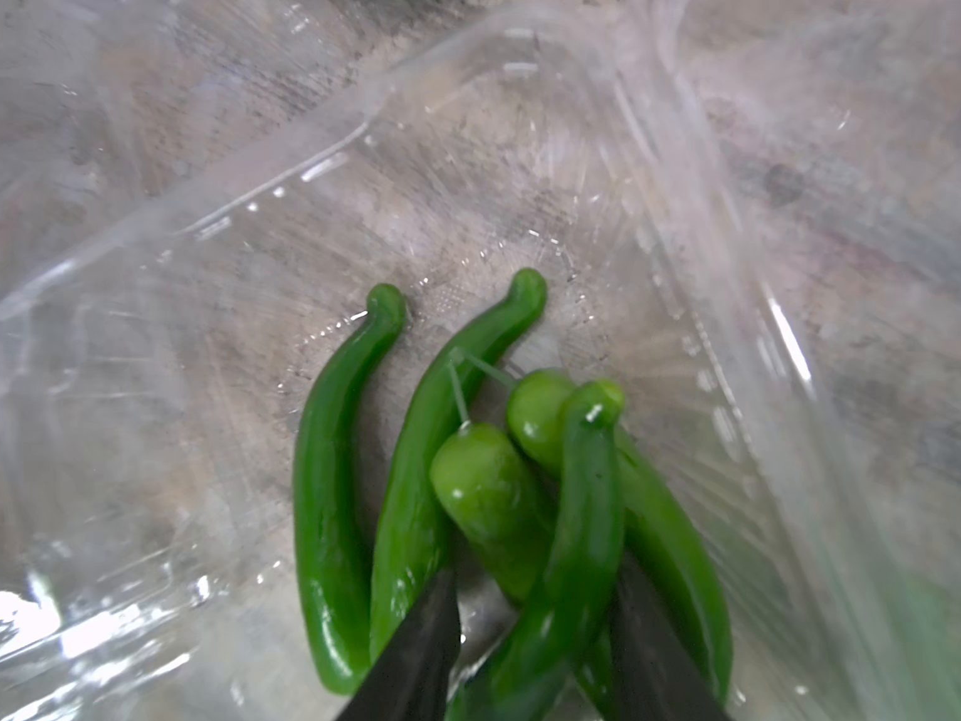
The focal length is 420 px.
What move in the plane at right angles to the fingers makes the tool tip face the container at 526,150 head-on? 0.2 cm to the left, then 8.4 cm up
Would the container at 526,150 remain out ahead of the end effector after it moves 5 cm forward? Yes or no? yes
